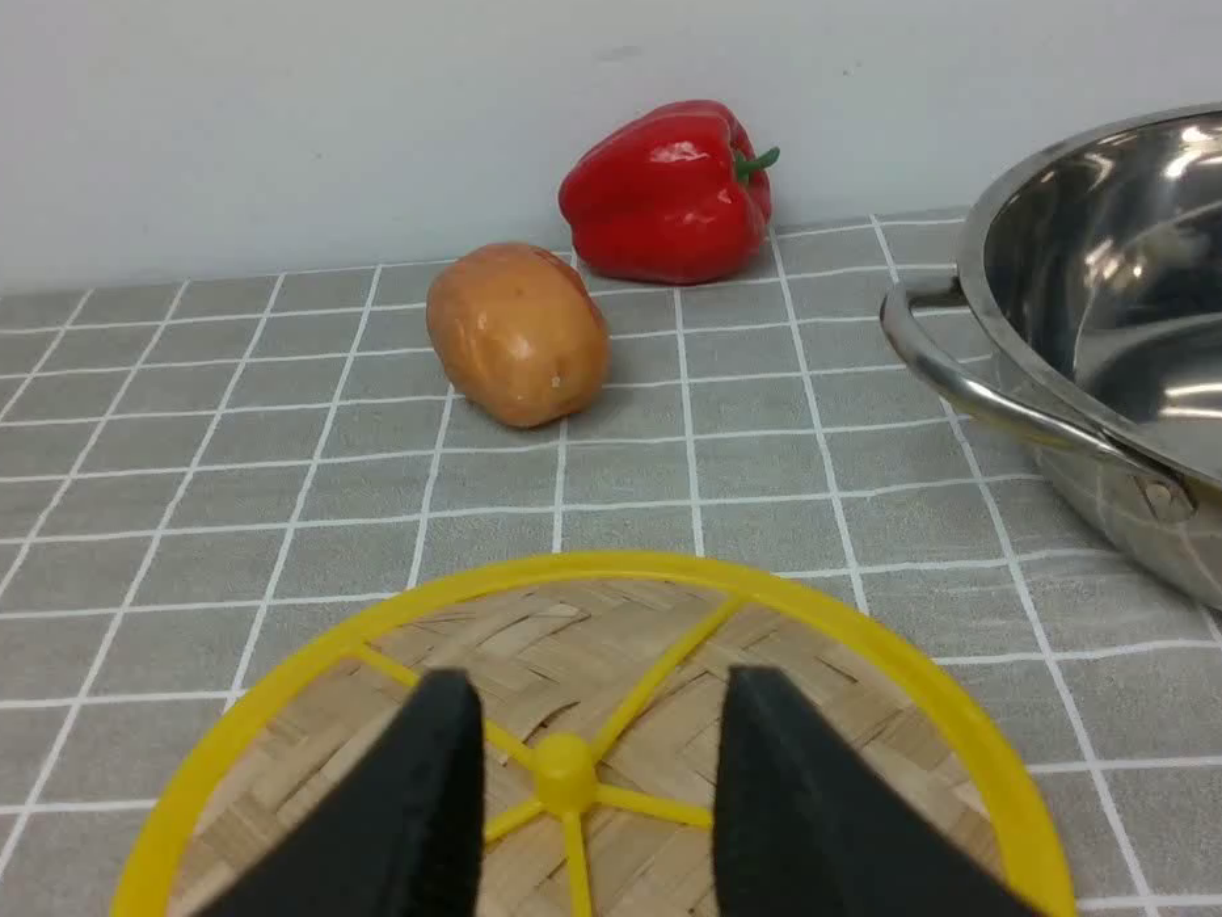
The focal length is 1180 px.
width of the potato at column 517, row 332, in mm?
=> My estimate is 60 mm.
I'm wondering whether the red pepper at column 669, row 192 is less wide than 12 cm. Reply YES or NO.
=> YES.
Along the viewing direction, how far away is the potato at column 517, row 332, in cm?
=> Approximately 41.7 cm.
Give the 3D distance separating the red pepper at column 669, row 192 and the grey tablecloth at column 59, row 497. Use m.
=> 0.267 m
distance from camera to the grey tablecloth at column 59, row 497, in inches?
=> Roughly 17.4 in.
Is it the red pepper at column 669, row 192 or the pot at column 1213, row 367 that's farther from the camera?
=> The red pepper is more distant.
